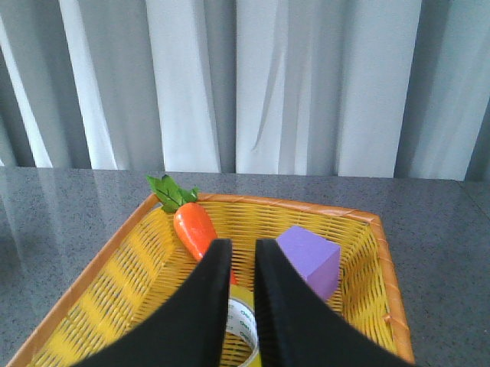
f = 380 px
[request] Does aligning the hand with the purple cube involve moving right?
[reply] Yep
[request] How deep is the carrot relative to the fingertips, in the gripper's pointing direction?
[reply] Approximately 293 millimetres
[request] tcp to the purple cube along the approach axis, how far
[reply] Approximately 231 millimetres
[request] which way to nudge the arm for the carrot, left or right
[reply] Left
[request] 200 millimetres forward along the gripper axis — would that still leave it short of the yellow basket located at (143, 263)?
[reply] Yep
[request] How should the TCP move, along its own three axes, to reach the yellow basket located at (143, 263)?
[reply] 114 millimetres to the left, 167 millimetres down and 257 millimetres forward
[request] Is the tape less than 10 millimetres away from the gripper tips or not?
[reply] Nope
